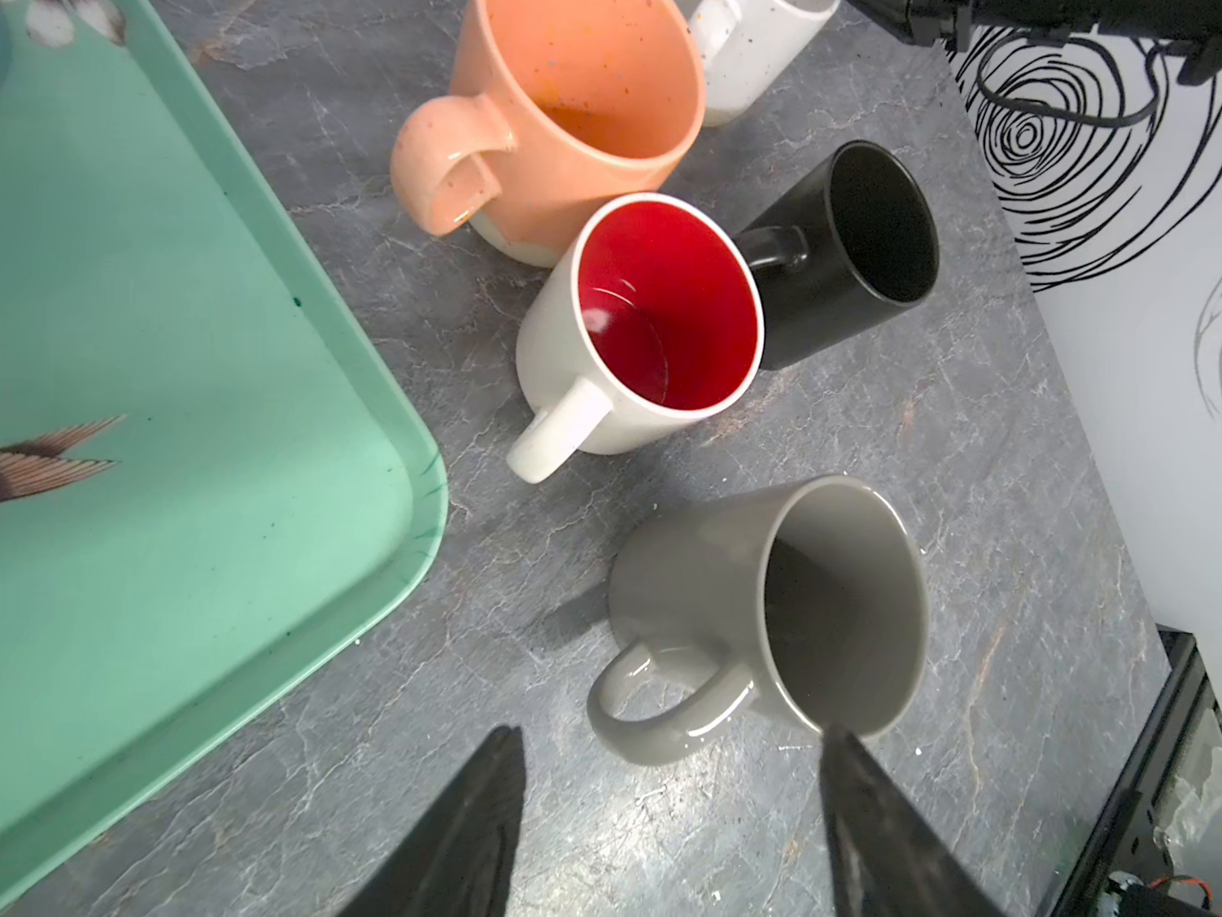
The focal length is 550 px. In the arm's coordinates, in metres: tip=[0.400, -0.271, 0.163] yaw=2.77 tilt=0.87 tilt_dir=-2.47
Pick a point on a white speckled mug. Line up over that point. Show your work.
White speckled mug: pixel (757, 3)
Spot straight below the gripper: (473, 662)
Error right in the picture ≈ 0.084 m
Error up in the picture ≈ 0.273 m
Picture right, in the arm's axes = (cos(yaw), sin(yaw)) = (cos(2.77), sin(2.77)) = (-0.932, 0.363)
Picture up, in the arm's axes = (-sin(yaw), cos(yaw)) = (-0.363, -0.932)
Move = error right · picture right + error up · picture up = 0.084 · (-0.932, 0.363) + 0.273 · (-0.363, -0.932) = (-0.177, -0.224) m
Goal = tip + move = (0.400, -0.271) + (-0.177, -0.224) = (0.223, -0.495) m
Length of the move = √((-0.177)² + (-0.224)²) = 0.285 m
Lined up before the move (within 0.02 m)? 0.285 ≥ 0.02, so no
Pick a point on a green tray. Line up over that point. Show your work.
Green tray: pixel (111, 281)
Spot straight below the gripper: (473, 662)
Error right in the picture ≈ -0.129 m
Error up in the picture ≈ 0.121 m
Picture right, in the arm's axes = (cos(yaw), sin(yaw)) = (cos(2.77), sin(2.77)) = (-0.932, 0.363)
Picture up, in the arm's axes = (-sin(yaw), cos(yaw)) = (-0.363, -0.932)
Move = error right · picture right + error up · picture up = -0.129 · (-0.932, 0.363) + 0.121 · (-0.363, -0.932) = (0.076, -0.160) m
Goal = tip + move = (0.400, -0.271) + (0.076, -0.160) = (0.476, -0.431) m
Length of the move = √(0.076² + (-0.160)²) = 0.177 m
Lined up before the move (within 0.02 m)? 0.177 ≥ 0.02, so no
